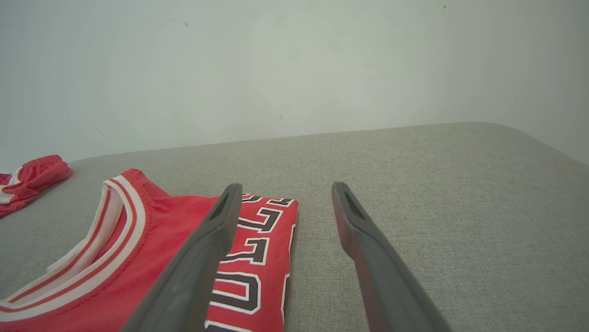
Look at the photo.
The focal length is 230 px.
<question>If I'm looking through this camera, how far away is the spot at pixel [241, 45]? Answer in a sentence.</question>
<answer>The camera is separated from the spot at pixel [241, 45] by 53.5 cm.</answer>
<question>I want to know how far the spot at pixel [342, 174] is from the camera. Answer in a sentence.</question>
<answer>The spot at pixel [342, 174] lies at roughly 29.9 cm from the camera.</answer>
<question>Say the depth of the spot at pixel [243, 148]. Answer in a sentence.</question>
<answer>Along the camera's viewing axis, the spot at pixel [243, 148] is 43.2 cm out.</answer>
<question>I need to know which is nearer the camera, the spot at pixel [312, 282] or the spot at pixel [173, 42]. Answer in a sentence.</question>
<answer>Between the spot at pixel [173, 42] and the spot at pixel [312, 282], the nearer to the camera turns out to be the spot at pixel [312, 282].</answer>
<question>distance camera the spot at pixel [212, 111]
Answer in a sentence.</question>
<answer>The distance between the lens and the spot at pixel [212, 111] is 62.1 cm.</answer>
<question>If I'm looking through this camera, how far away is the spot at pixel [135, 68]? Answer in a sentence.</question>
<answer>The distance between the camera and the spot at pixel [135, 68] comes out to 58.7 cm.</answer>
